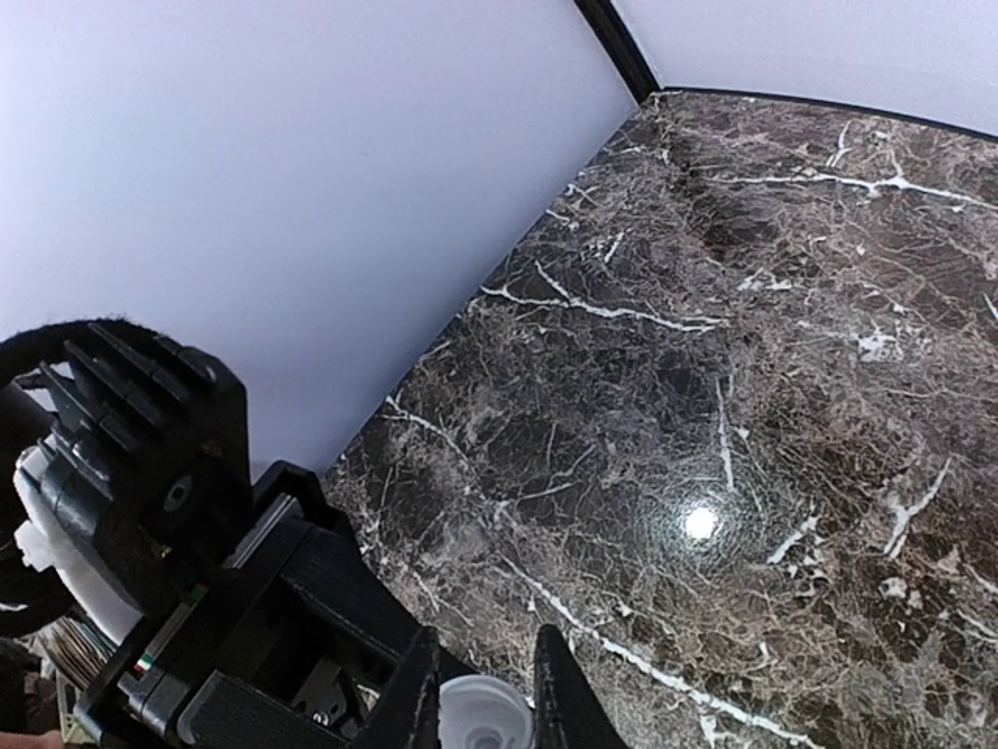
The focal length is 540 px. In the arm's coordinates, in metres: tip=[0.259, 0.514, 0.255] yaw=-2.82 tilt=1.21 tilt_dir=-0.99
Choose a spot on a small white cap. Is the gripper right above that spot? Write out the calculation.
Small white cap: at (484, 713)
Going straight down, the gripper lands at: (725, 688)
Gap right in the image ~ -0.006 m
Gap up in the image ~ -0.013 m
Image right, in the arm's axes = (cos(yaw), sin(yaw)) = (cos(-2.82), sin(-2.82)) = (-0.949, -0.316)
Image up, in the arm's axes = (-sin(yaw), cos(yaw)) = (0.316, -0.949)
Move = gap right * image right + gap up * image up = -0.006 * (-0.949, -0.316) + (-0.013) * (0.316, -0.949) = (0.002, 0.014) m
Goal = tip + move = (0.259, 0.514) + (0.002, 0.014) = (0.261, 0.528) m
Length of the move = sqrt(0.002**2 + 0.014**2) = 0.014 m
Lined up (within 0.02 m)? 0.014 < 0.02, so yes
